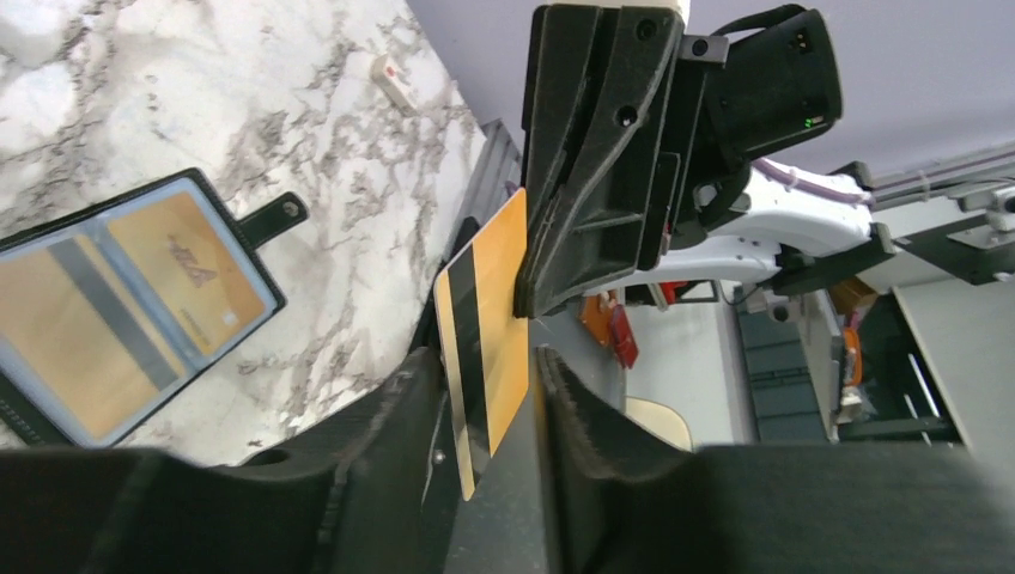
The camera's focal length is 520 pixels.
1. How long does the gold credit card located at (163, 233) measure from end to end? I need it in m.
~0.09 metres
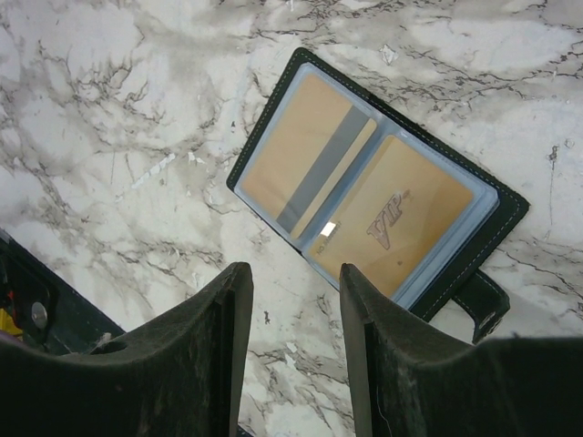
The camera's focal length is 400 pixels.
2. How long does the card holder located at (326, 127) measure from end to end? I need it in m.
~0.18 metres
